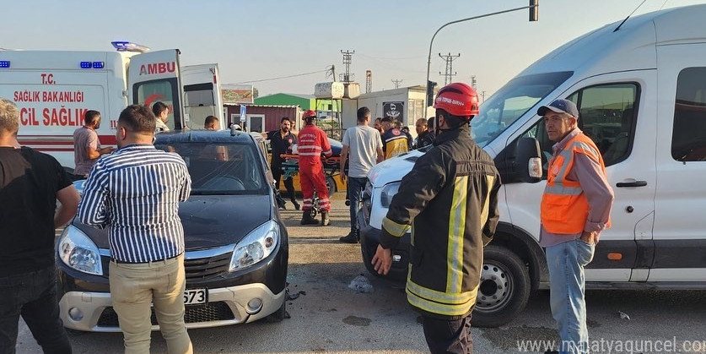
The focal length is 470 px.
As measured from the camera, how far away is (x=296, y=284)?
194 inches

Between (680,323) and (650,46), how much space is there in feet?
7.85

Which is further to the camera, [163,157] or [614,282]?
[614,282]

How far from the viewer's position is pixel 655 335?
152 inches

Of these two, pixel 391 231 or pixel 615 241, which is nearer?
pixel 391 231

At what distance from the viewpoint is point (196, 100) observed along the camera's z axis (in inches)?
416

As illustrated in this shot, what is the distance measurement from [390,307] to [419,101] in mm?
17466

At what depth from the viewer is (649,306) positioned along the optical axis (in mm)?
4496

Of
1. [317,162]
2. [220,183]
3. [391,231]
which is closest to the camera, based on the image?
[391,231]

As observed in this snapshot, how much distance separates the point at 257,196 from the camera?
4.31 meters

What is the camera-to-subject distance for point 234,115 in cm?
2605

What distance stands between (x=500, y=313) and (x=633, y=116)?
6.27ft

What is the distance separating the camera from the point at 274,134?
9664 mm

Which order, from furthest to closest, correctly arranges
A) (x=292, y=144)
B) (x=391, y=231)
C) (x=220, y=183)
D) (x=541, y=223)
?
(x=292, y=144) → (x=220, y=183) → (x=541, y=223) → (x=391, y=231)

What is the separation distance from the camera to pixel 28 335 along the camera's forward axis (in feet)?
12.1

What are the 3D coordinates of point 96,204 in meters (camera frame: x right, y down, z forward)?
(-1.32, 0.14, 2.42)

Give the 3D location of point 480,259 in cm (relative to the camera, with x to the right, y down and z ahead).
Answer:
(67, 44, 248)

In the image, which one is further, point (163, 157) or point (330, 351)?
point (330, 351)

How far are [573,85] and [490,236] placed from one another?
1.74 meters

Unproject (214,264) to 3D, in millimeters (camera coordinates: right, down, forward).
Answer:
(-981, 616, 3334)

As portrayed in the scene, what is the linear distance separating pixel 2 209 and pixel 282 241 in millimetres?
1936

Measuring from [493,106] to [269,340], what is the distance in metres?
2.91

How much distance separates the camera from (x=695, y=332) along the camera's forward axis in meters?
3.94
